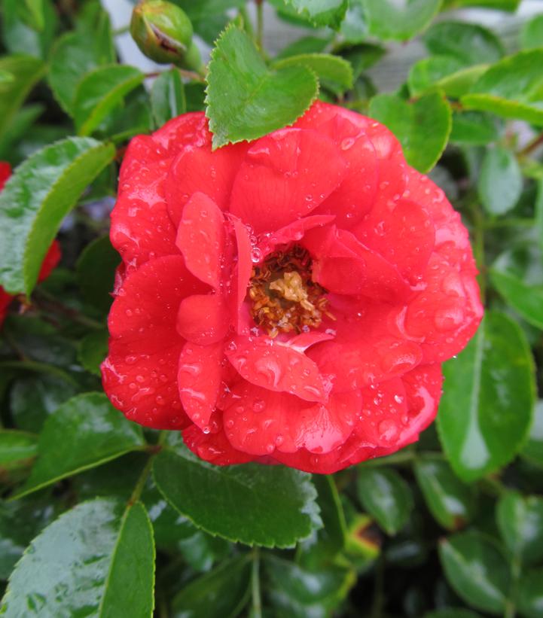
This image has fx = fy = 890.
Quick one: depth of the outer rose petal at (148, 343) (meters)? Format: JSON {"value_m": 0.135}
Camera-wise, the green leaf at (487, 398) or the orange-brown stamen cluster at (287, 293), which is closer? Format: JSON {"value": "orange-brown stamen cluster"}
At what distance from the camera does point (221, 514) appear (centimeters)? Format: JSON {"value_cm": 15.0}
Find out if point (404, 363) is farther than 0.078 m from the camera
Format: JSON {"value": true}
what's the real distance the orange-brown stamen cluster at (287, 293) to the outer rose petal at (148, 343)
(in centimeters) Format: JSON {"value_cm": 3.2}
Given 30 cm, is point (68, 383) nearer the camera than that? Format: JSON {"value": true}
